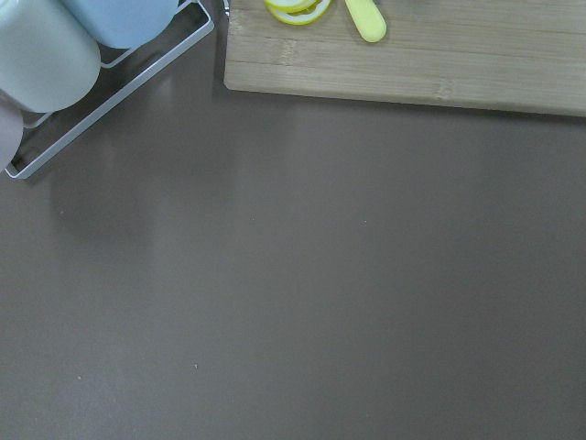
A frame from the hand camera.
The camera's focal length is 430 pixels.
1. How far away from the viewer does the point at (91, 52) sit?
Seen from the camera, the point at (91, 52) lies at a depth of 296 mm.
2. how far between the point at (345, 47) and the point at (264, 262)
The point at (345, 47) and the point at (264, 262) are 199 mm apart.
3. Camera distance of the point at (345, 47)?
The z-distance from the camera to the point at (345, 47) is 360 mm.
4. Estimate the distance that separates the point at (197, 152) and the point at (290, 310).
The straight-line distance between the point at (197, 152) and the point at (290, 310) is 165 mm.
